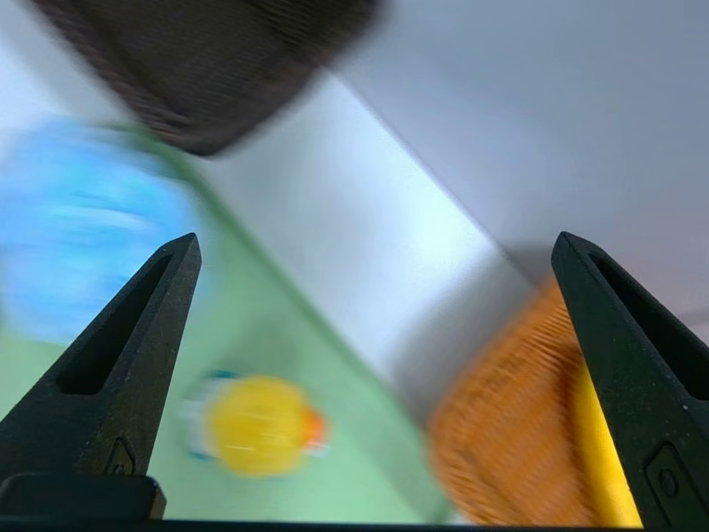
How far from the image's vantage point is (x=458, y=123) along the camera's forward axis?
0.371 m

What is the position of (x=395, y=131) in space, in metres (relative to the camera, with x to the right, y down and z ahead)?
(0.036, -0.121, 0.432)

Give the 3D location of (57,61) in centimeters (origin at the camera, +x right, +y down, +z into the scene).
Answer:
(-23.8, -16.3, 37.0)

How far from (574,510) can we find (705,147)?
26.5 cm

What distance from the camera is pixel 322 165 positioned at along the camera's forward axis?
40.6 centimetres

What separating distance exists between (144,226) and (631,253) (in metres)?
0.310

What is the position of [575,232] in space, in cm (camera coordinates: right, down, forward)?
(16.0, -2.4, 35.5)

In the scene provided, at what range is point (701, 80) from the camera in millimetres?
240

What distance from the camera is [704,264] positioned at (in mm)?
299

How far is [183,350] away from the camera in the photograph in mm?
328

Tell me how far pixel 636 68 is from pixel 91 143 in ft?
0.947

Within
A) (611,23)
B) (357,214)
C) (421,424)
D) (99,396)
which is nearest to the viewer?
(99,396)

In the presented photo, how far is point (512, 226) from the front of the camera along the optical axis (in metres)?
0.397

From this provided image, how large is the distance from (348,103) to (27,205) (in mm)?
279

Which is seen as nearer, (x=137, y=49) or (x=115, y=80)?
(x=115, y=80)

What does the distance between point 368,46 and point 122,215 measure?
0.251 meters

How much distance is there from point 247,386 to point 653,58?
26.4cm

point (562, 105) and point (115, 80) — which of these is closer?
point (115, 80)

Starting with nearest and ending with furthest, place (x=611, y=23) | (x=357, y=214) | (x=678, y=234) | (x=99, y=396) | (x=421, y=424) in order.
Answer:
(x=99, y=396) → (x=611, y=23) → (x=678, y=234) → (x=421, y=424) → (x=357, y=214)

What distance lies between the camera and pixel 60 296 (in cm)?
23.8

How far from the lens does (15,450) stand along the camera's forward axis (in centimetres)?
6.1

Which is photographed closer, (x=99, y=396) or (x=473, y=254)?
(x=99, y=396)

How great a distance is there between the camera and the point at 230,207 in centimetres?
36.6
